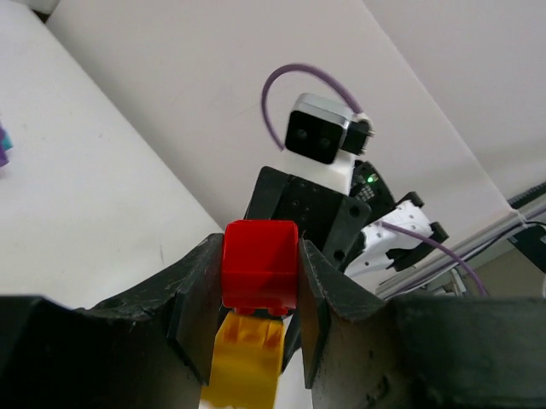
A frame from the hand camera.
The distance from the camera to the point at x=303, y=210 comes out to 24.1 centimetres.
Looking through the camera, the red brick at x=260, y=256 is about 14.1 centimetres away.
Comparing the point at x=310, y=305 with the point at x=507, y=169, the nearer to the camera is the point at x=310, y=305.
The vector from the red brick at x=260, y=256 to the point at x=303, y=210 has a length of 10.5 centimetres.
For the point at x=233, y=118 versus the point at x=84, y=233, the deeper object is the point at x=233, y=118.
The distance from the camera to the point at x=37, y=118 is 56.8 centimetres.
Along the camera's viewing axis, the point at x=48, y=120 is 58.3 centimetres out.
